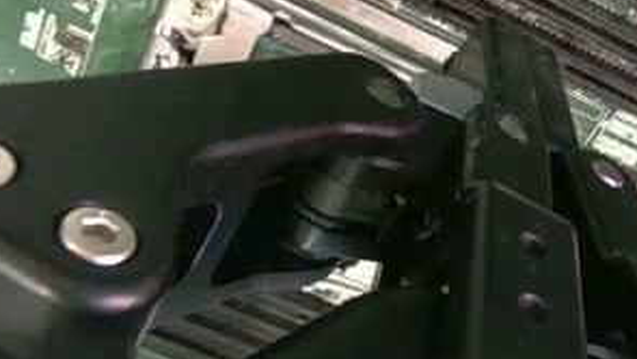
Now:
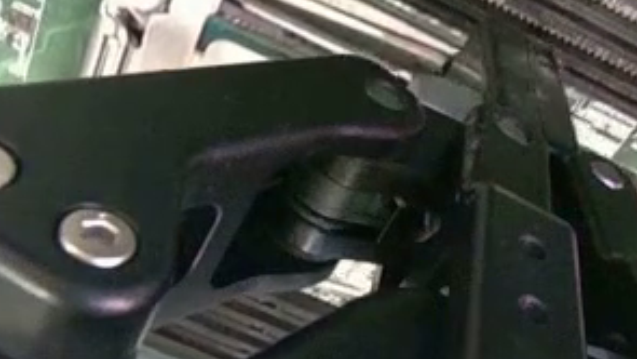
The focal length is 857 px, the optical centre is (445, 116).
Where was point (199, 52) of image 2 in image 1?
hidden
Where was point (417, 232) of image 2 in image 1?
on the gripper
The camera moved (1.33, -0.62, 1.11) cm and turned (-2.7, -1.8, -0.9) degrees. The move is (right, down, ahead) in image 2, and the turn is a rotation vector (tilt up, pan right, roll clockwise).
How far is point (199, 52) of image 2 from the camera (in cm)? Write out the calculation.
In image 1: hidden, so can't triangulate
Depth ≈ 17.2 cm
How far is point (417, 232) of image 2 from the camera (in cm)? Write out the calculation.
In image 1: it moves with the camera, so can't triangulate
Depth ≈ 11.1 cm
